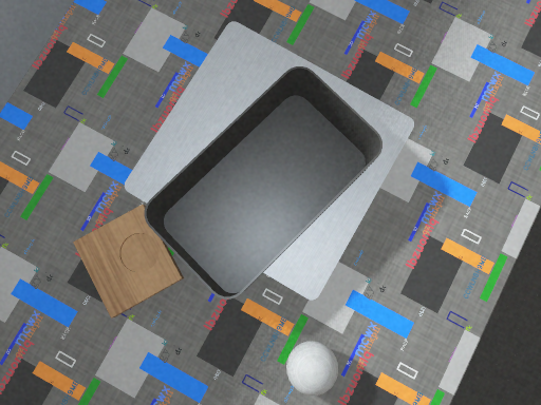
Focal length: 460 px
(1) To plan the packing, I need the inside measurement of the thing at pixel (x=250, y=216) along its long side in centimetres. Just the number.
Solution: 23.8
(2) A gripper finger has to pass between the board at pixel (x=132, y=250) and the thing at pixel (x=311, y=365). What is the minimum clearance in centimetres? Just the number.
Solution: 15.0
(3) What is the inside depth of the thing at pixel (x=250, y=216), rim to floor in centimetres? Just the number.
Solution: 7.8
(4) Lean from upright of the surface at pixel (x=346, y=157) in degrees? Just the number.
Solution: 90
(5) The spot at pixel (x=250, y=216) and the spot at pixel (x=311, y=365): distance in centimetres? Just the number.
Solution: 18.4
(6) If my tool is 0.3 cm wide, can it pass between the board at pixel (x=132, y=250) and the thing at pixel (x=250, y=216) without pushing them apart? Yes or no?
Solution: yes
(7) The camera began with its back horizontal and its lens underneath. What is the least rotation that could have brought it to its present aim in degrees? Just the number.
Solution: 9
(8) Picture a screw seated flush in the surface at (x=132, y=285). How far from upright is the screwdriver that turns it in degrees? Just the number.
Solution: 0
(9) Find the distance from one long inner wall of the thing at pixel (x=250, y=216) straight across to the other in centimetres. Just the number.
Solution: 13.2
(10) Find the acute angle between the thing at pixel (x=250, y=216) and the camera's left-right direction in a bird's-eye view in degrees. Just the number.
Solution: 45
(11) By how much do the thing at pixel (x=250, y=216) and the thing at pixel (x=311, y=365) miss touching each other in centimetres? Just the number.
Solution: 8.4
